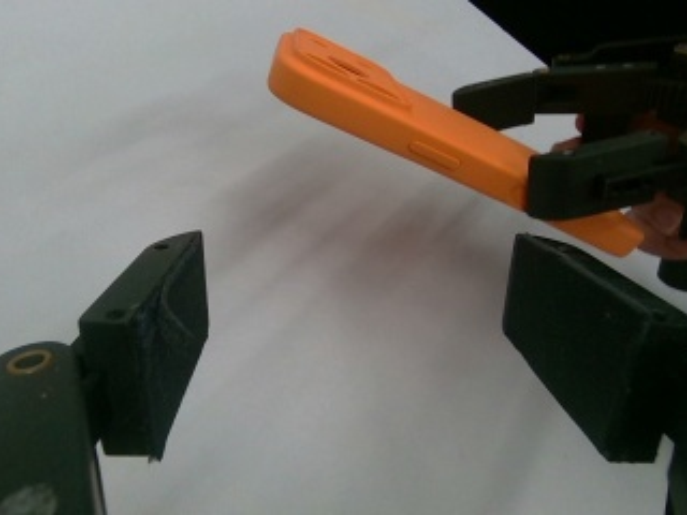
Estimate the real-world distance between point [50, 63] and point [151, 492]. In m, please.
About 0.203 m, straight-line.
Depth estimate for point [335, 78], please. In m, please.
Looks like 0.143 m.
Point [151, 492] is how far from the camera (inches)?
Point [151, 492] sits about 5.9 in away.
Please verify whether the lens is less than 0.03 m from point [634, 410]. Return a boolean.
false
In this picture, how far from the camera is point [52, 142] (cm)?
It's roughly 19.7 cm from the lens.
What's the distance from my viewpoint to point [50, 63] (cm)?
21.7 cm.
